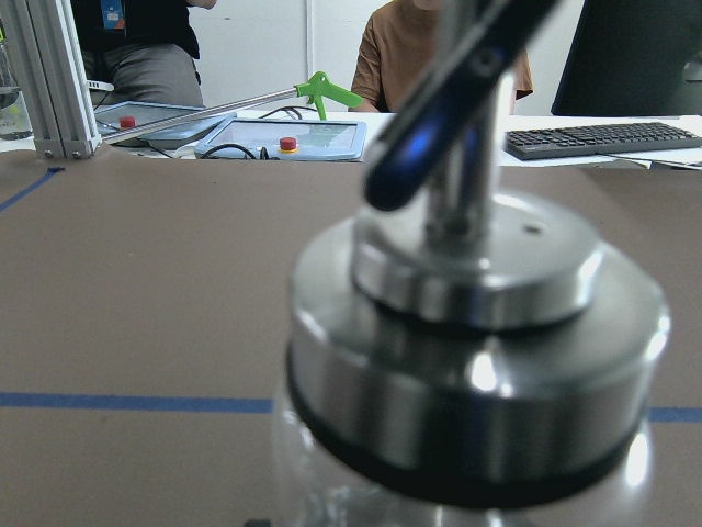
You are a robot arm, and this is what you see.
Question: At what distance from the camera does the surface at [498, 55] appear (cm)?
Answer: 14.7 cm

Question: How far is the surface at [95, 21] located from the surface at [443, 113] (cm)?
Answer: 163.2 cm

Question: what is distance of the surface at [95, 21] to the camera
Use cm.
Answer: 144.6 cm

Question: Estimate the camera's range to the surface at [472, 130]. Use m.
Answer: 0.183 m

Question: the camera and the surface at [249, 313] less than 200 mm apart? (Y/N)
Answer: N

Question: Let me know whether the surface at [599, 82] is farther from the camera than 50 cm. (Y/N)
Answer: Y

